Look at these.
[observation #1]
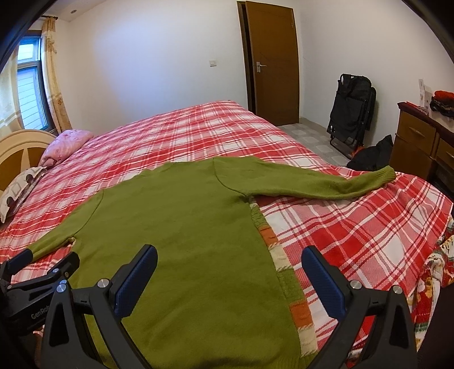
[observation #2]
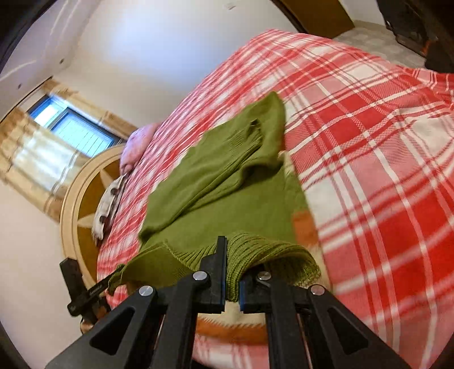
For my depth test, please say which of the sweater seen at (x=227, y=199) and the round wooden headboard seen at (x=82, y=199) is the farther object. round wooden headboard
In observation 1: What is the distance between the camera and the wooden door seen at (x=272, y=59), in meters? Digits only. 1.86
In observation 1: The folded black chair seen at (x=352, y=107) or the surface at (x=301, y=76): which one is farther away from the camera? surface at (x=301, y=76)
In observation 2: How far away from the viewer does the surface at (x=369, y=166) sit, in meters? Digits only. 0.13
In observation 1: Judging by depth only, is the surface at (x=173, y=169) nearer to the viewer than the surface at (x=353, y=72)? yes
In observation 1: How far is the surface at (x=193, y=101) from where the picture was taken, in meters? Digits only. 2.13
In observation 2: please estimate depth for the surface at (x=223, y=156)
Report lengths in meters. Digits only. 0.31
